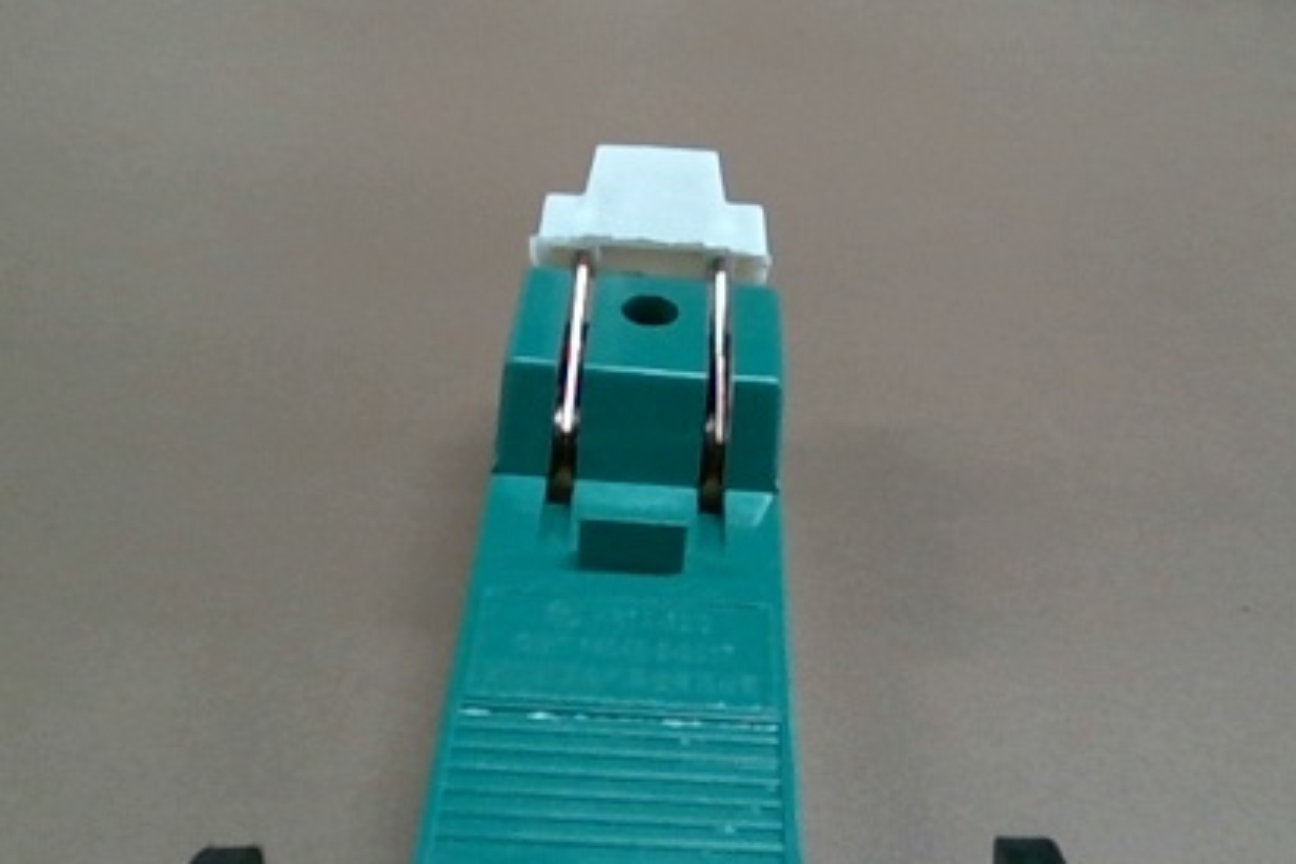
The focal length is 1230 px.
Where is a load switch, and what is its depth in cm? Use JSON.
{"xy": [629, 679], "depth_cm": 15.0}
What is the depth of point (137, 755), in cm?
16.9
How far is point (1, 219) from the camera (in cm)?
27.4
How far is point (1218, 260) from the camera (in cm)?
32.0
